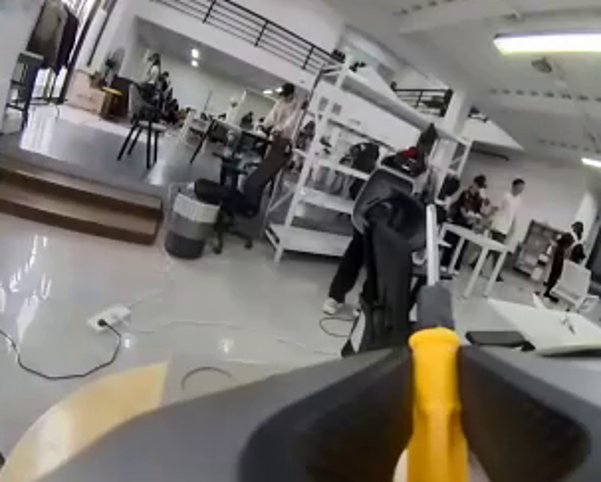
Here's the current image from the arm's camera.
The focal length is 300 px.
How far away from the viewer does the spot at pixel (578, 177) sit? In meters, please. About 3.467 meters
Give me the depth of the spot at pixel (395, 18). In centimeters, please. About 281.4 centimeters
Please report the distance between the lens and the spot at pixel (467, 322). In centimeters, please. About 265.9 centimeters
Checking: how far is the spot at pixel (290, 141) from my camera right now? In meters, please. About 2.891 meters
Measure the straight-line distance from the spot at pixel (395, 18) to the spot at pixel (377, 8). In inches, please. About 9.5 inches
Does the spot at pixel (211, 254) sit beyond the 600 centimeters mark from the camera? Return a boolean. False
